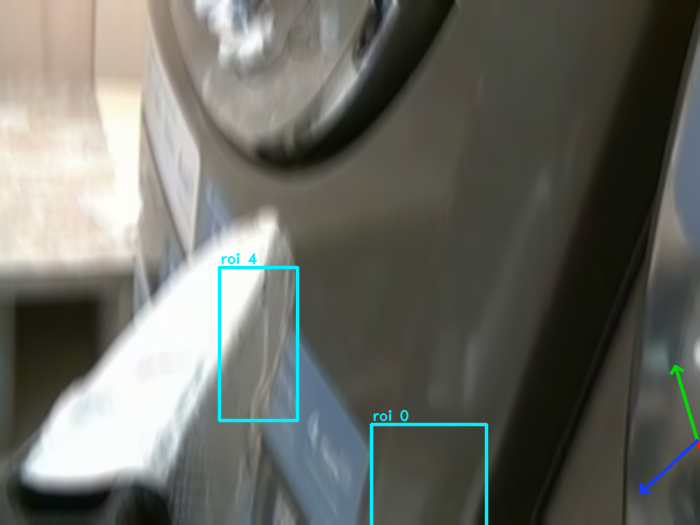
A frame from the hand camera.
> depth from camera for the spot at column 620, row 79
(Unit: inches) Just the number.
11.2
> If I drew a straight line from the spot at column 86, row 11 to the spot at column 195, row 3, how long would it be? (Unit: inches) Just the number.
34.9
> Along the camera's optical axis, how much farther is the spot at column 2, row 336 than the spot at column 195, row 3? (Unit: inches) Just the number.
25.8
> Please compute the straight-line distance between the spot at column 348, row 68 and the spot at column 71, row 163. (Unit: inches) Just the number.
37.4
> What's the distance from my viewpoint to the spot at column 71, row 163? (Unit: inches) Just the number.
50.4
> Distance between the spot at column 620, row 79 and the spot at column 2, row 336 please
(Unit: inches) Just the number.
44.3
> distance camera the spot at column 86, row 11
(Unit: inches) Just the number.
56.5
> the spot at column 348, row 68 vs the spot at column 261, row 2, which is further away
spot at column 261, row 2
